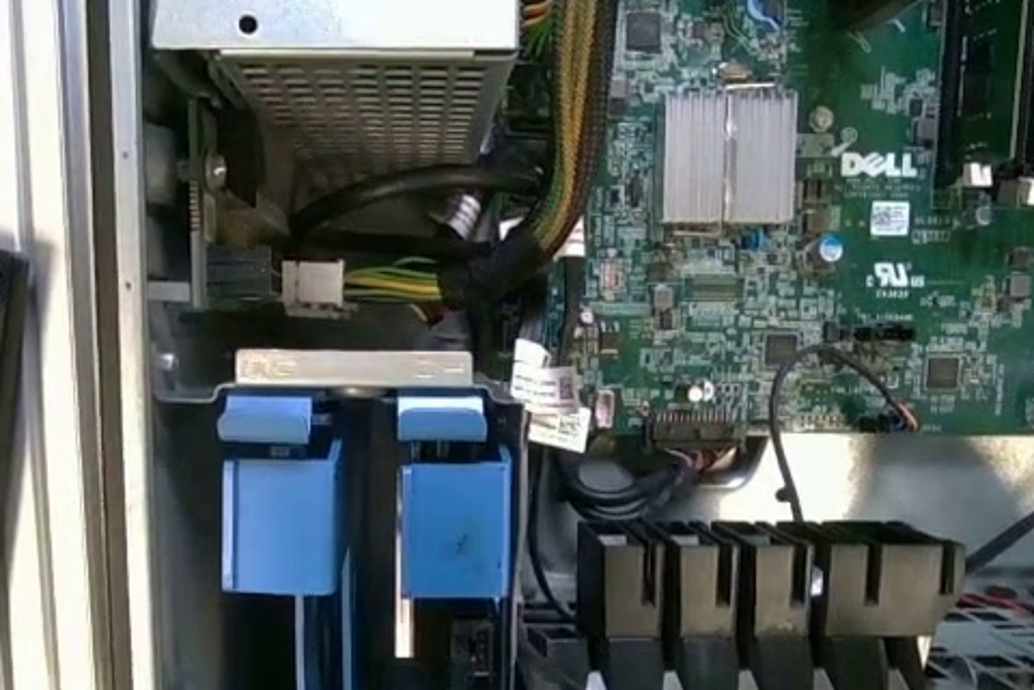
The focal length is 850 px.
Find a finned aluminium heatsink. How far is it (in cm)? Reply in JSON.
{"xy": [729, 145], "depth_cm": 28.0}
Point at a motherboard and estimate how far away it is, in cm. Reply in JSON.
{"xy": [821, 177], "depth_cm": 28.9}
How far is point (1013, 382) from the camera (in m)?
0.298
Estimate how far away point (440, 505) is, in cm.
16.2
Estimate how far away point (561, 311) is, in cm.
24.6
